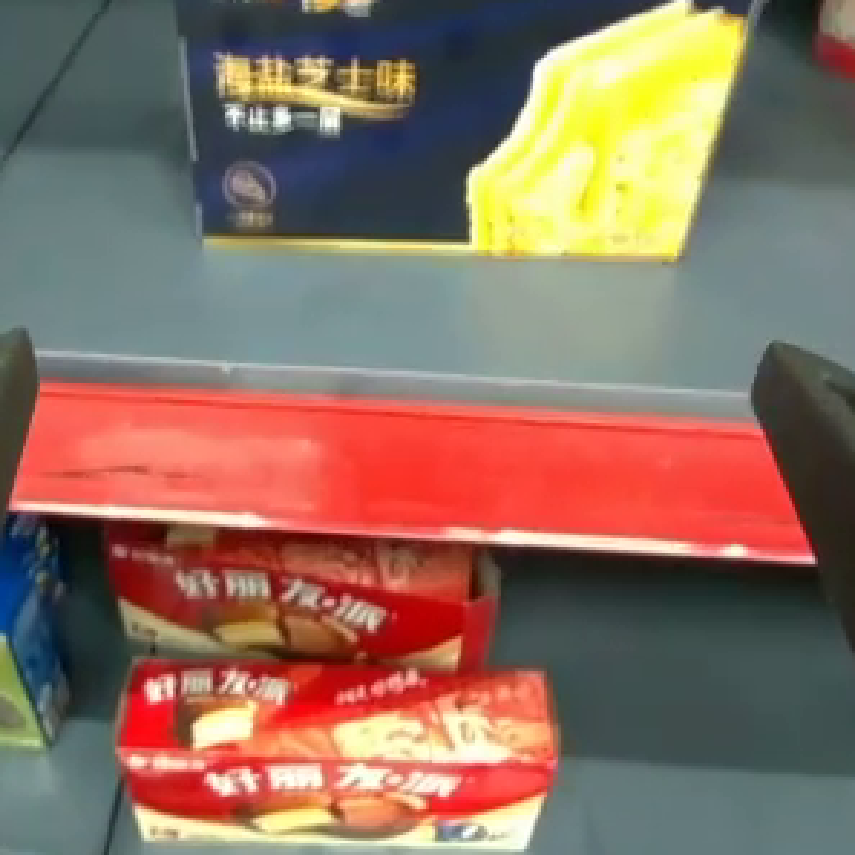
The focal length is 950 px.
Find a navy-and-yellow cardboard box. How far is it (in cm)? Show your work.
Position in the image: (464, 47)
Edges: (186, 57), (732, 77)
Span in pixels = sqrt((732 - 186)^2 + (77 - 57)^2) = 546 px
Actual span: about 16.6 cm
Depth = focal length * actual span / span in pixels = 950 * 16.6 / 546 = 28.9 cm
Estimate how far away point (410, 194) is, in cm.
31.3
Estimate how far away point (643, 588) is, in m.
0.693
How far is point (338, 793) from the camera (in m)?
0.523
